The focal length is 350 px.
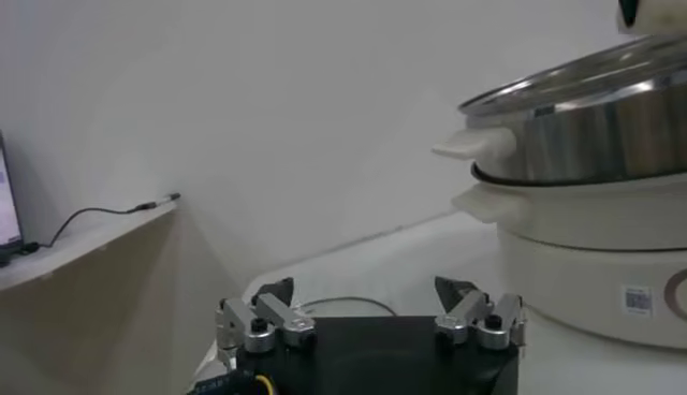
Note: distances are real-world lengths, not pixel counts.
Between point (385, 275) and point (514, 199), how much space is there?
29.1 centimetres

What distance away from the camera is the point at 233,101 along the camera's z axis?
669mm

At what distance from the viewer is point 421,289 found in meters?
0.482

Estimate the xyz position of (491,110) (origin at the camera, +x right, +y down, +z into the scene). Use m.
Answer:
(0.121, -0.076, 0.296)

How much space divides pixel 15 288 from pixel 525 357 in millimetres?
561

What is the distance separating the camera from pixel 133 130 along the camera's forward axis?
68.8 cm

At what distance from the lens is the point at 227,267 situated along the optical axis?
29.89 inches

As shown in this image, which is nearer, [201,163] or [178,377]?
[201,163]

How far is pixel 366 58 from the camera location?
642mm

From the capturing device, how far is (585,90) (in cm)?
23.1

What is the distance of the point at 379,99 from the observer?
660mm

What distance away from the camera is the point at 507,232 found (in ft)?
1.137

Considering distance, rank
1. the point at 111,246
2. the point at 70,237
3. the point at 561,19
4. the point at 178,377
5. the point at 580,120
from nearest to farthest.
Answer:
1. the point at 580,120
2. the point at 561,19
3. the point at 70,237
4. the point at 111,246
5. the point at 178,377

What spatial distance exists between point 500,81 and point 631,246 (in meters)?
0.478

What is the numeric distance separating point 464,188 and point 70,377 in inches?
39.93

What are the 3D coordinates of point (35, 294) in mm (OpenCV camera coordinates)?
(-700, 211, 786)

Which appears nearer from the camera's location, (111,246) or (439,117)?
(439,117)

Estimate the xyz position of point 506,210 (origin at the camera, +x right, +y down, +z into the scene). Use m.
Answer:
(0.135, 0.009, 0.298)

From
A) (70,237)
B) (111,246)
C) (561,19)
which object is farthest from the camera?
(111,246)

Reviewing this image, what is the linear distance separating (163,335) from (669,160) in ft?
3.022

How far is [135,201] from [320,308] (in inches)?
18.77

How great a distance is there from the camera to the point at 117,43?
2.119 ft

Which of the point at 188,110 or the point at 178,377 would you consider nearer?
the point at 188,110
